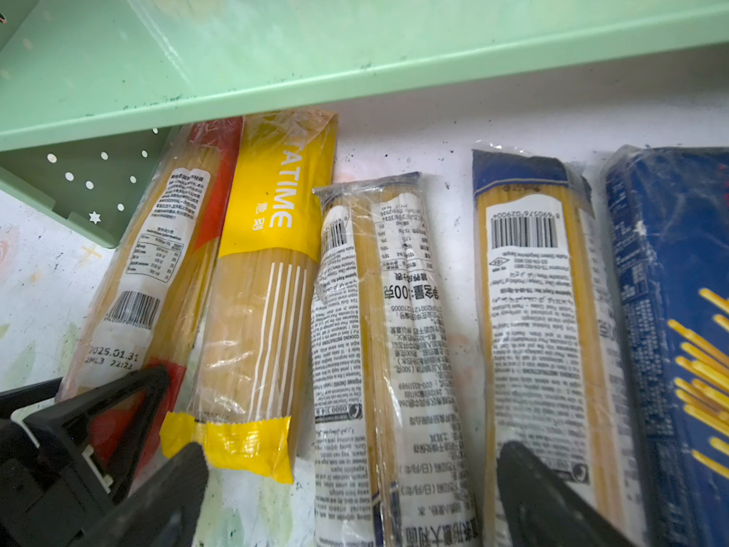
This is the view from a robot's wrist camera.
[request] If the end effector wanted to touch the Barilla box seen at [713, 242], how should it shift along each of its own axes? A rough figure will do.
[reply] right 16 cm / up 4 cm / forward 7 cm
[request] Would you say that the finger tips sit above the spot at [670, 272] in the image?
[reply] no
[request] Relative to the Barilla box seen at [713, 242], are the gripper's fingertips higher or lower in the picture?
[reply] lower
